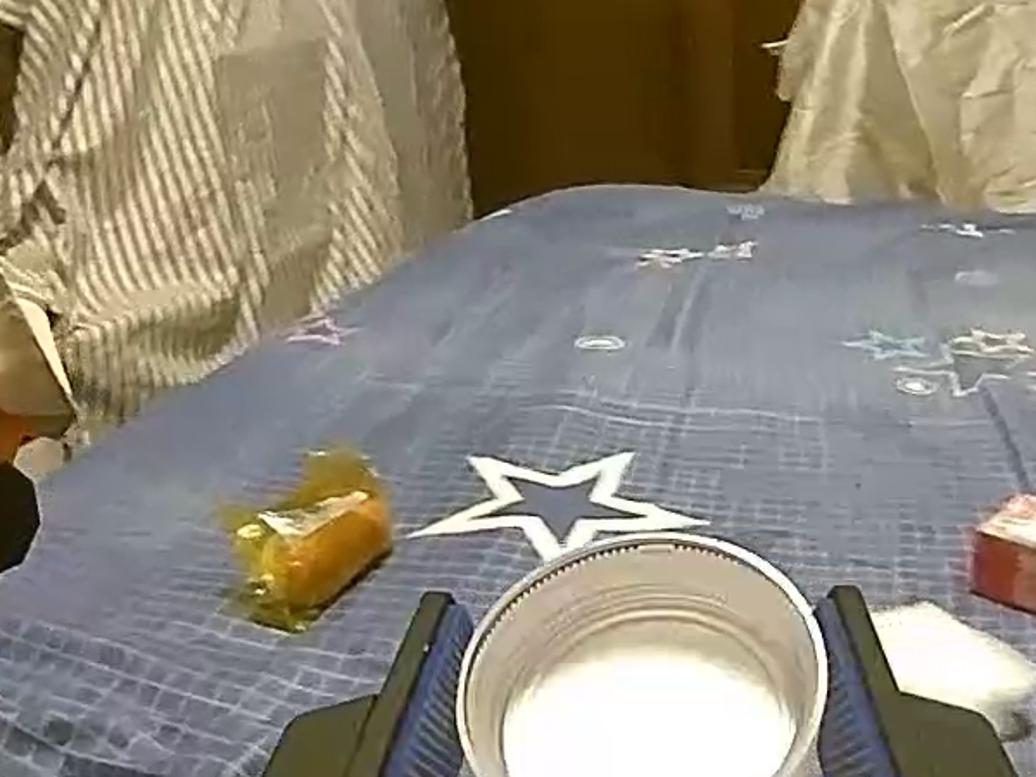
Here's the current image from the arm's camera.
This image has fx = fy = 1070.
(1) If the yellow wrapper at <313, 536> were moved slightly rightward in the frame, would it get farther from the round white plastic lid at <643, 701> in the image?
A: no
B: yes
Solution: A
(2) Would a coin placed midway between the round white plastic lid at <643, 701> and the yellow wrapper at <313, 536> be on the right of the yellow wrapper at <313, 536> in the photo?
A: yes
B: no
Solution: A
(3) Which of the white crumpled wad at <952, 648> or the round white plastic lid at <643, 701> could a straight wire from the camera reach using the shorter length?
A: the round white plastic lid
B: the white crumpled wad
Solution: A
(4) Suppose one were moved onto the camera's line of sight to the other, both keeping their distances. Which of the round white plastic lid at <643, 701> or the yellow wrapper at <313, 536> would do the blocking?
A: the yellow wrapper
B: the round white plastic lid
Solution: B
